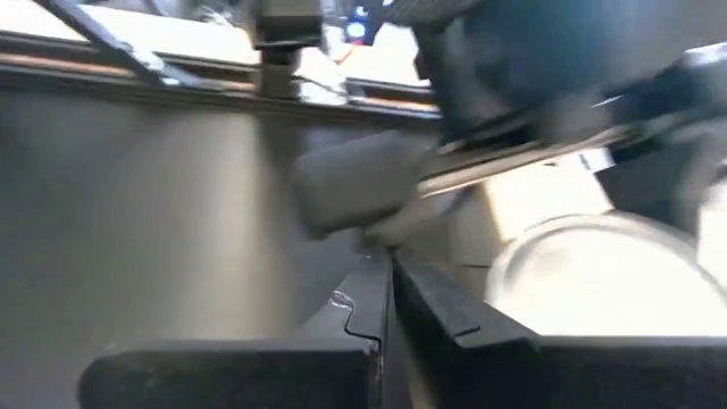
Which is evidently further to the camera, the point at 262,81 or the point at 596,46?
the point at 262,81

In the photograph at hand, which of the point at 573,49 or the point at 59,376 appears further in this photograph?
the point at 59,376

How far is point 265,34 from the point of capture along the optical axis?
1.232ft

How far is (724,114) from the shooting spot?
0.133 metres

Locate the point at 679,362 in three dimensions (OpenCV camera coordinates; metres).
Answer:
(0.030, 0.015, 0.035)

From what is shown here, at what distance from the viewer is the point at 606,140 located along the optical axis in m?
0.153

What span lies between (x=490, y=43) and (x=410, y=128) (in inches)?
15.37

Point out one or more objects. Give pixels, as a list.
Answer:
- held tin (613, 273)

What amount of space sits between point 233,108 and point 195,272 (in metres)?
0.235

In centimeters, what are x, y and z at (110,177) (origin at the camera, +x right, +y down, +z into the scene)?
(-26.3, -2.8, 38.0)

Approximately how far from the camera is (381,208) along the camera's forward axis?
0.393 feet

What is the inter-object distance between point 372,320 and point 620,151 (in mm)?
153

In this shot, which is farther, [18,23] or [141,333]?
[18,23]

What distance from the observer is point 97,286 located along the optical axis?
310 mm

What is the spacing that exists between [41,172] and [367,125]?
0.367m

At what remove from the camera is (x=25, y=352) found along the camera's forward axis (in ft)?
0.896

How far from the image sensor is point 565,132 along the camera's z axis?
13.5cm

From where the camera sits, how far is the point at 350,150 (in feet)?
0.404
